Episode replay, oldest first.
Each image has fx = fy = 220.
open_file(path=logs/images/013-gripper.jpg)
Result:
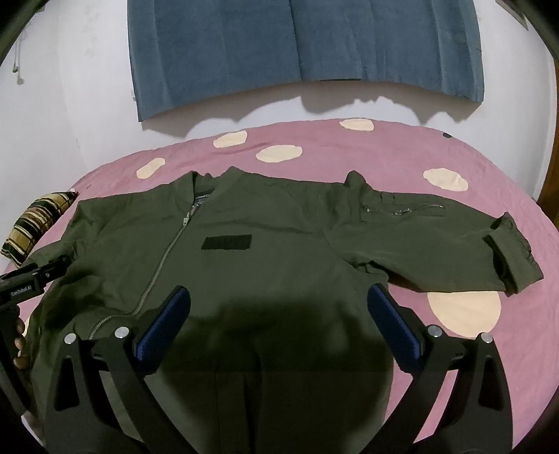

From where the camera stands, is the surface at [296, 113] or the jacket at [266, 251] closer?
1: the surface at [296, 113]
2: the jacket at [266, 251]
2
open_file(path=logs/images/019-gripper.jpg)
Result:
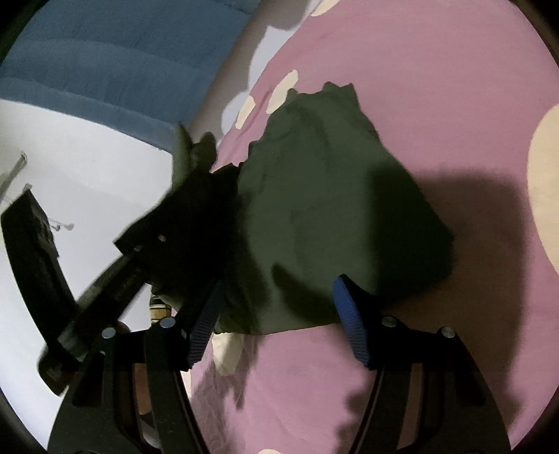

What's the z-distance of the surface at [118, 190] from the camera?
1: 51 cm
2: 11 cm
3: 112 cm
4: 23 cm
3
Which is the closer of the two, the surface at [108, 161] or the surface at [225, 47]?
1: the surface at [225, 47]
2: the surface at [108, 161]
1
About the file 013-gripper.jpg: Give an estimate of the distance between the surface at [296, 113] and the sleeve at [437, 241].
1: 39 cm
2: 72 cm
2
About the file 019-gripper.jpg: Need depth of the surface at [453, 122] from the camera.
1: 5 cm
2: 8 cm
2
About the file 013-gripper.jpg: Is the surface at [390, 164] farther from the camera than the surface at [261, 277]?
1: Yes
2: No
1
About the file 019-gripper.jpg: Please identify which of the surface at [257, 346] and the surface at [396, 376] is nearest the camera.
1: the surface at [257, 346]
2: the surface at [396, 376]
2
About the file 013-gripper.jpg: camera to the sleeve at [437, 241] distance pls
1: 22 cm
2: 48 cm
1
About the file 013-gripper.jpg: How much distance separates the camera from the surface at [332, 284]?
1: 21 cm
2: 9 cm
1
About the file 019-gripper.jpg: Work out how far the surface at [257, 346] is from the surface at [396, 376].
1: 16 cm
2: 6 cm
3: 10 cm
1
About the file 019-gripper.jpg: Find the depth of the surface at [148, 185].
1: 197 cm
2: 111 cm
2
